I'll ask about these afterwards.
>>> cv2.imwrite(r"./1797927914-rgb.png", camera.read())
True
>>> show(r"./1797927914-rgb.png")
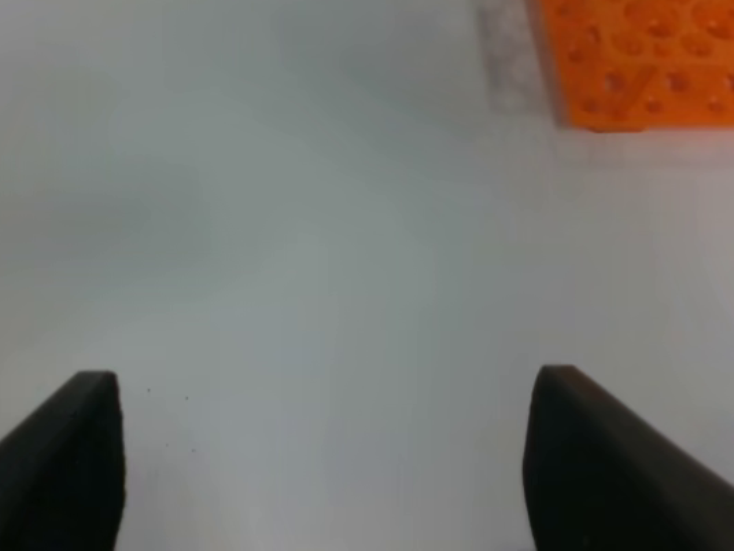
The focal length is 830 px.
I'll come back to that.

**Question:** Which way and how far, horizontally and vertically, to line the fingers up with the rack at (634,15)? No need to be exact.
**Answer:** Right: 172 mm, then up: 4 mm.

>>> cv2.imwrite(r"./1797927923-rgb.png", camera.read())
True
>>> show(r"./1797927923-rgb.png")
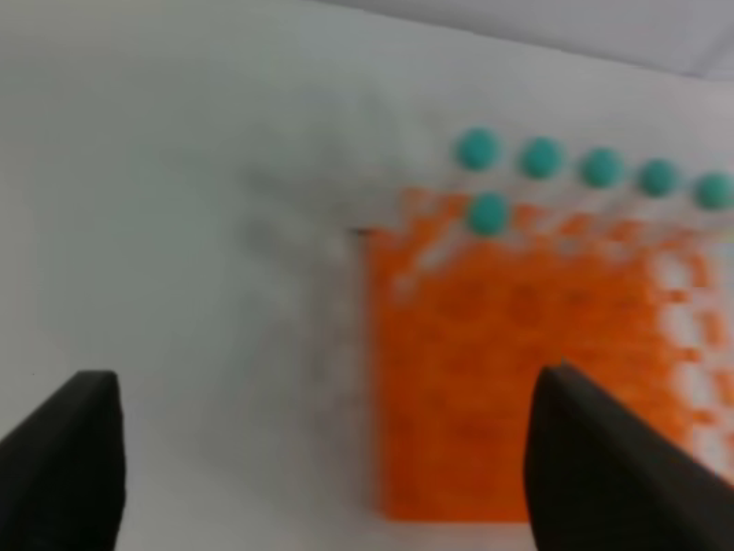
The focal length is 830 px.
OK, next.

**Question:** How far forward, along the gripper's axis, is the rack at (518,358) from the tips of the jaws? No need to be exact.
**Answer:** Approx. 299 mm.

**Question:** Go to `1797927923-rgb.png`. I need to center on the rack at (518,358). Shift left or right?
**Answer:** Right.

